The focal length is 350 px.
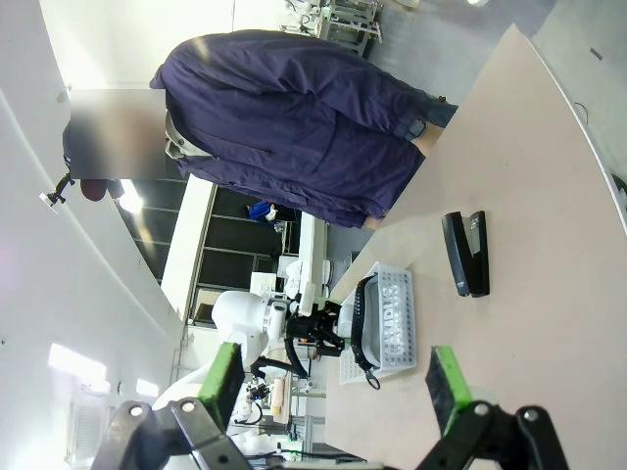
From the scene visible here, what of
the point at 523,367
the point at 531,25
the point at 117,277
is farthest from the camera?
the point at 117,277

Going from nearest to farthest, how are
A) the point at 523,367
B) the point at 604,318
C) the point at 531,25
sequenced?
the point at 604,318
the point at 523,367
the point at 531,25

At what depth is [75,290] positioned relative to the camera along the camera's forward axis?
210.3cm

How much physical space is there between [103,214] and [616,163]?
3142mm

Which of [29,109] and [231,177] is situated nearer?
[231,177]

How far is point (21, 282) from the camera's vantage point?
4.941 ft

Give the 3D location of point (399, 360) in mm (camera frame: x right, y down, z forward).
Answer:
(157, 218, 614)

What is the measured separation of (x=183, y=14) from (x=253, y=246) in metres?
3.280

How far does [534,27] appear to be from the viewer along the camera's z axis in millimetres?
1321

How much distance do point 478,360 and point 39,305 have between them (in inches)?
89.52

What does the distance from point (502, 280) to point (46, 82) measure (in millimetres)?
2269

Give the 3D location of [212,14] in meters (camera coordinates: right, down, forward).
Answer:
(-1.067, -2.399, 3.101)

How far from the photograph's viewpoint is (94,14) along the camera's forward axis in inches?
105.76

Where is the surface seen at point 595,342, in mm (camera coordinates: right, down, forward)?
(260, 92, 244)

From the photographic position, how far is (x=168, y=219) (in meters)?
4.983

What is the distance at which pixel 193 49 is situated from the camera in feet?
2.251

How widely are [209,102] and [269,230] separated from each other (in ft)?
14.778

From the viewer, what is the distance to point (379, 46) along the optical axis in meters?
3.965

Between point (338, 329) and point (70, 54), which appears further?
point (70, 54)

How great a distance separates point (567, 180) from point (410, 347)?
0.424 metres

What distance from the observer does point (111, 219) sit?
102.00 inches

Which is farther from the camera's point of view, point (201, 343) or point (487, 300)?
point (201, 343)

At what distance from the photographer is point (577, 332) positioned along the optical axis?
0.269 m
